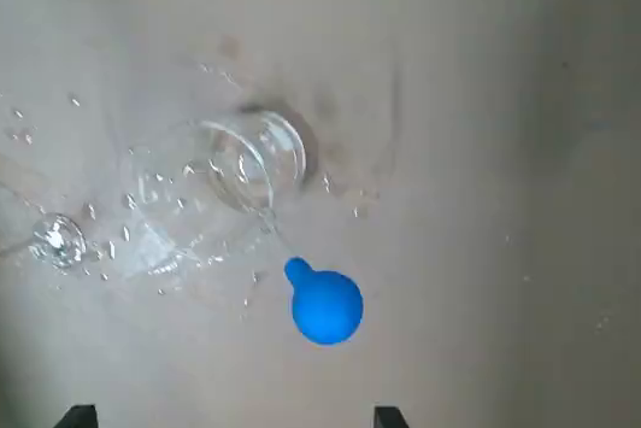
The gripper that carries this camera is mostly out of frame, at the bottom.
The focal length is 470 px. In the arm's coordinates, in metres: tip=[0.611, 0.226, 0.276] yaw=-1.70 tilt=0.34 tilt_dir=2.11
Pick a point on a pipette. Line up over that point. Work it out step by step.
Pipette: pixel (327, 306)
Where the gripper would land: (288, 315)
Gap right in the image: about 0.019 m
Gap up in the image: about 0.010 m
Image right, in the arm's axes = (cos(yaw), sin(yaw)) = (cos(-1.70), sin(-1.70)) = (-0.129, -0.992)
Image up, in the arm's axes = (-sin(yaw), cos(yaw)) = (0.992, -0.129)
Move = gap right * image right + gap up * image up = 0.019 * (-0.129, -0.992) + 0.010 * (0.992, -0.129) = (0.007, -0.020) m
New position = tip + move = (0.611, 0.226) + (0.007, -0.020) = (0.618, 0.206) m
Distance to move = sqrt(0.007^2 + (-0.020)^2) = 0.021 m
Lined up to begin with (within 0.02 m)? 0.021 >= 0.02, so no
